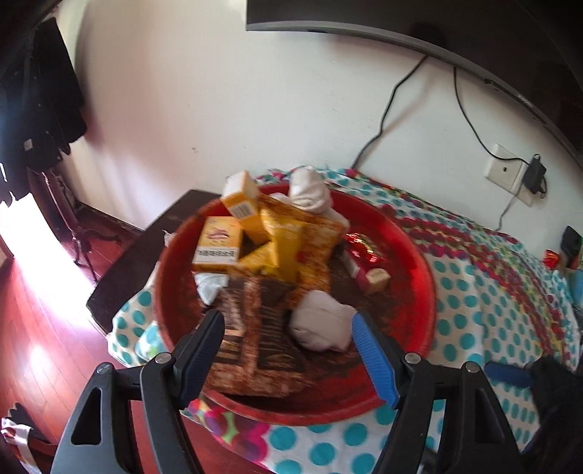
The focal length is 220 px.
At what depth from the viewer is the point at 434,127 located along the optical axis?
323mm

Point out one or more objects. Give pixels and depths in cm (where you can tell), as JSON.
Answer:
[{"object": "red candy pack", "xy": [364, 263], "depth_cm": 25.4}, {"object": "brown packet", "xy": [254, 328], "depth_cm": 15.6}, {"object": "round red tray", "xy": [418, 263], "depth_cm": 25.8}, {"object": "wall socket", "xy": [504, 171]}, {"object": "dark side table", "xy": [138, 255], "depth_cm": 47.3}]

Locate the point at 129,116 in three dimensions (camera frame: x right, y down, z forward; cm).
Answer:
(-57.6, -49.3, 54.9)

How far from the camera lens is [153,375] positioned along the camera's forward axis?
0.190ft

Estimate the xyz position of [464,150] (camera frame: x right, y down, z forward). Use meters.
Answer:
(0.367, -0.210, 0.318)

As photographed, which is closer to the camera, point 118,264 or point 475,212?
point 475,212

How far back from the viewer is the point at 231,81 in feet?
1.31

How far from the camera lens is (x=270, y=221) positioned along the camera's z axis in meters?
0.25

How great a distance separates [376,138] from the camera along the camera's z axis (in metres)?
0.39

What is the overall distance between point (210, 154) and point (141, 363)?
550 mm

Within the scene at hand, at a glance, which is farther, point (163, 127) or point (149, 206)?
point (149, 206)

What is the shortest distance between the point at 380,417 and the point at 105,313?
53.0 centimetres

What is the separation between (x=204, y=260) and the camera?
0.806 feet

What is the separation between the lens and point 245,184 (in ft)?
0.85

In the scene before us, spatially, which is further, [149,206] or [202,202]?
[149,206]

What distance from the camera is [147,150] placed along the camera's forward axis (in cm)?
63.9

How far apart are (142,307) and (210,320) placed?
28.5cm

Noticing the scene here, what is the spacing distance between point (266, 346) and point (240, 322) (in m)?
0.03
